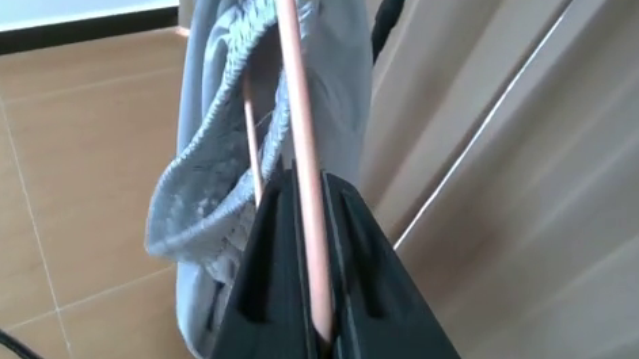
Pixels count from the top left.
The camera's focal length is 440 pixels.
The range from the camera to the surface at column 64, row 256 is 114.3 cm.
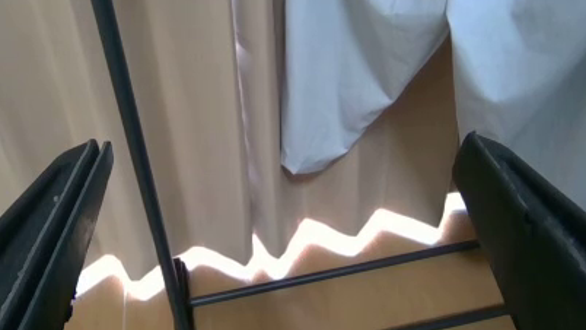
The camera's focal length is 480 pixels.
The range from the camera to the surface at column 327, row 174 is 95.6 cm.
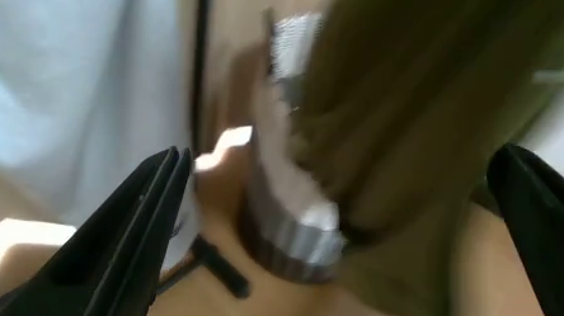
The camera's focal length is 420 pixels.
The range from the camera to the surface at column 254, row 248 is 92.1 cm.
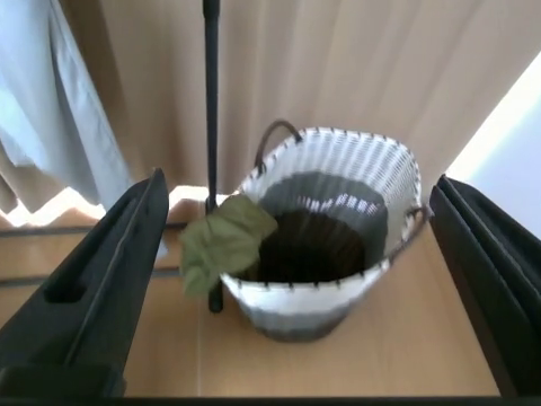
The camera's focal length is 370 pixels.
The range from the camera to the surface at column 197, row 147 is 106.2 cm.
